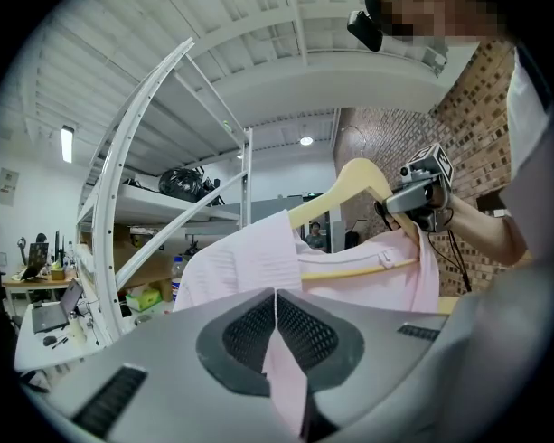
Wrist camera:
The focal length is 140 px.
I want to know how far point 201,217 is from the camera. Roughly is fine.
That's 617 millimeters.
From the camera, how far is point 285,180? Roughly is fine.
It's roughly 7244 millimeters from the lens.
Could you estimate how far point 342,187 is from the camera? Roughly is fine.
Point 342,187 sits about 168 millimeters away.
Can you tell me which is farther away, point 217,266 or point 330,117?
point 330,117
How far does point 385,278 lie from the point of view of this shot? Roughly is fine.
Roughly 160 millimeters from the viewpoint.
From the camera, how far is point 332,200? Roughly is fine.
About 164 millimeters.
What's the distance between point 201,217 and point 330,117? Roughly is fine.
That's roughly 6955 millimeters.
